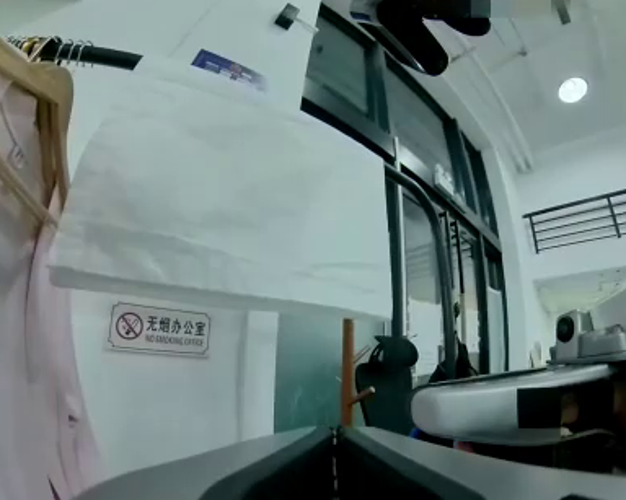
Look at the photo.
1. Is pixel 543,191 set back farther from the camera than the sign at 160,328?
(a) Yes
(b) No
a
